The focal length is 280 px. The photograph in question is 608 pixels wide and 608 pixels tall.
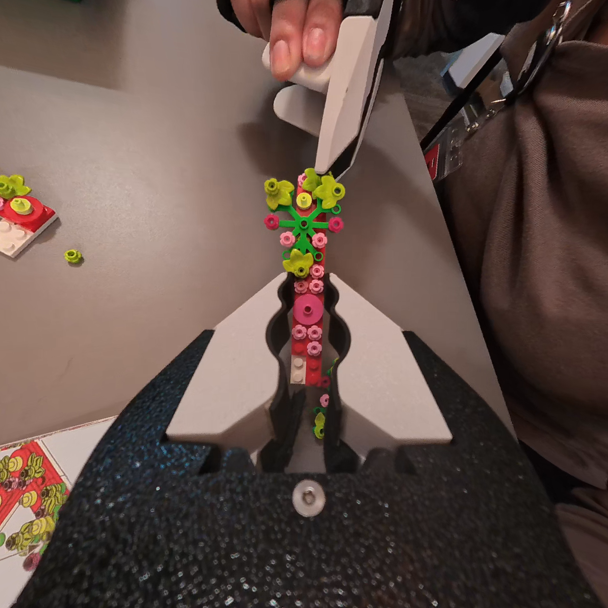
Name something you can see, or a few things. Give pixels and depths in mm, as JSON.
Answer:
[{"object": "red strip", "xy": [308, 335], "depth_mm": 139}, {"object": "loose lime stud", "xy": [73, 256], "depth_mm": 155}, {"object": "instruction sheet", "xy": [12, 493], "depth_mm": 121}, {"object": "lime leaf", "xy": [329, 192], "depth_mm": 139}, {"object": "grey table", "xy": [135, 133], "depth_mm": 196}]

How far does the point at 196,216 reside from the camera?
192 millimetres

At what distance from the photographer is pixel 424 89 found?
181.2 cm

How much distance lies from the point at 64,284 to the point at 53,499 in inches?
4.07

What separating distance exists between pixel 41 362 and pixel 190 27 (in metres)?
0.292

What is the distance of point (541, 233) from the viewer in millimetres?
207

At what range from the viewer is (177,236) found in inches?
7.20

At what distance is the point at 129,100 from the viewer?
20.2cm

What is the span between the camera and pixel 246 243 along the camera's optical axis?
19.8 centimetres

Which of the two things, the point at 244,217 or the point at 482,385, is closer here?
the point at 244,217

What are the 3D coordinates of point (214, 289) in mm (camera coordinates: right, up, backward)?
(-58, 10, -180)

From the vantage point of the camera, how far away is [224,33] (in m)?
0.256

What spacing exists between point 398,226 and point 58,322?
25.2 centimetres

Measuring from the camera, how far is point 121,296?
6.34 inches

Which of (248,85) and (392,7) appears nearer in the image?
(392,7)

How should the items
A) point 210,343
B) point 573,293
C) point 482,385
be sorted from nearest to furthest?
point 210,343 → point 573,293 → point 482,385

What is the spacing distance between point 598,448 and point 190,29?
498mm

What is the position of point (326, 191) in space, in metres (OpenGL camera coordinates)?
(0.011, 0.056, -0.139)
